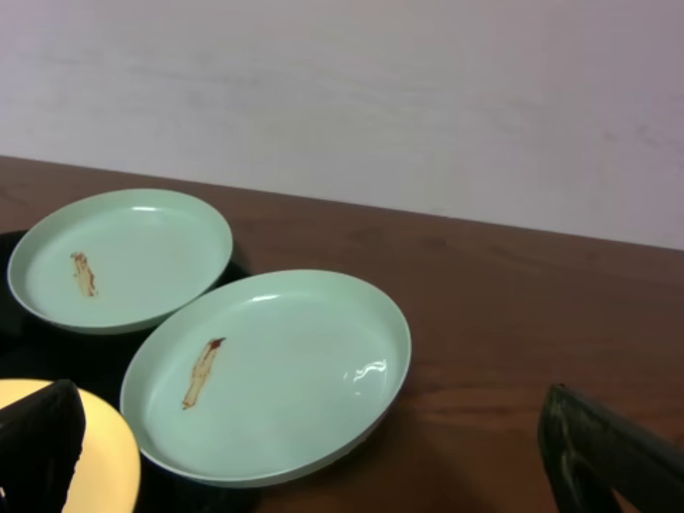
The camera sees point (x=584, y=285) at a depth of forty-nine centimetres.
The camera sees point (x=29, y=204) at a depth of fifty-two centimetres.
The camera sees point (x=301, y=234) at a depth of fifty-three centimetres.
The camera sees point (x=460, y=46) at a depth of fifty-one centimetres.
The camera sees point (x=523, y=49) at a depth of fifty-one centimetres.
